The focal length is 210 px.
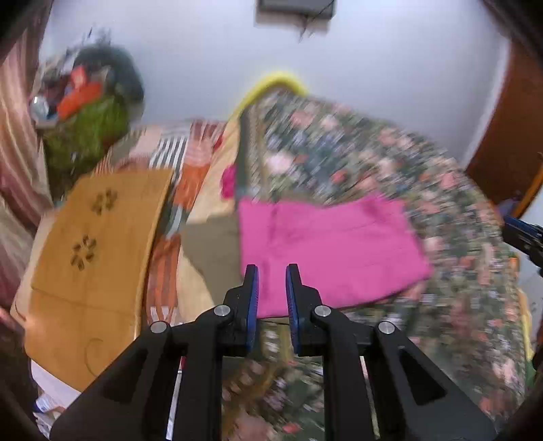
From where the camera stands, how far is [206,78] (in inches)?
37.84

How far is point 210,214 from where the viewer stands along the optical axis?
34.3 centimetres

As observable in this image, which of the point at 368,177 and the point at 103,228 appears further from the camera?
the point at 368,177

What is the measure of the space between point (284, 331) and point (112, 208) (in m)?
0.40

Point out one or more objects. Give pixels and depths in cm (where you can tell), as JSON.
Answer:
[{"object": "wooden door", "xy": [509, 135]}, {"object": "floral bedspread", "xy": [373, 163], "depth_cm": 40.5}, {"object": "pink pants", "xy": [325, 251], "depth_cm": 26.9}, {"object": "folded mustard cloth", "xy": [91, 257]}]

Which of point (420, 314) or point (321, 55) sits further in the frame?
point (321, 55)

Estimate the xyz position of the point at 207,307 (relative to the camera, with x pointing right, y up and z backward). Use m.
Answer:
(-0.075, -0.102, -0.216)

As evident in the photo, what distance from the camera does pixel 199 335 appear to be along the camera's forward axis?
2.37 inches

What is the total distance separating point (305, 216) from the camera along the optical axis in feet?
1.00

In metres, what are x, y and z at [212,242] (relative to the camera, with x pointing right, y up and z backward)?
(-0.082, -0.033, -0.277)

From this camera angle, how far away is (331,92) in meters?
1.10

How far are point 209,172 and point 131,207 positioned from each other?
19.7 cm

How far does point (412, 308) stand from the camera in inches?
8.14

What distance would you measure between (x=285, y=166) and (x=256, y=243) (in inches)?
7.14

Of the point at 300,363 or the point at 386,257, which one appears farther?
the point at 386,257

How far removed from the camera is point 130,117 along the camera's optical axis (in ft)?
3.36

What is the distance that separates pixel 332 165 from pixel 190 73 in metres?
1.06

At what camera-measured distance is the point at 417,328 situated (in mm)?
181
